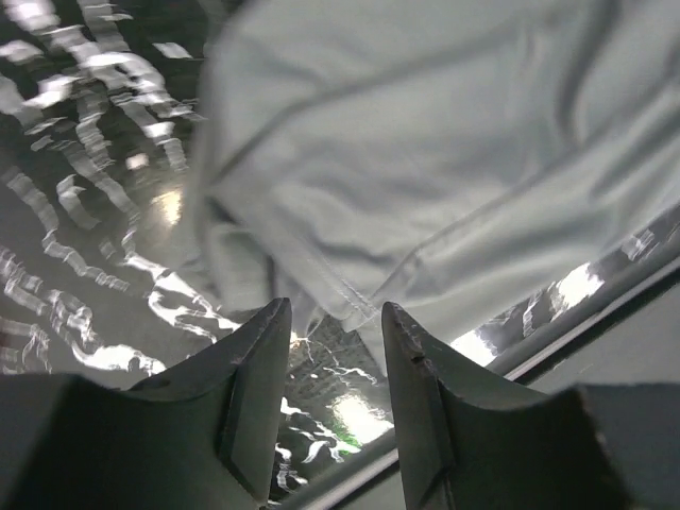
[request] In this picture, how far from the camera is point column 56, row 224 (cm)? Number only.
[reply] 22.0
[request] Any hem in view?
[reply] Yes.
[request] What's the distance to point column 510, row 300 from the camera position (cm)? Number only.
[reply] 30.4
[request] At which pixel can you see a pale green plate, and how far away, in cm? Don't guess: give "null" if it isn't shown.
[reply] null
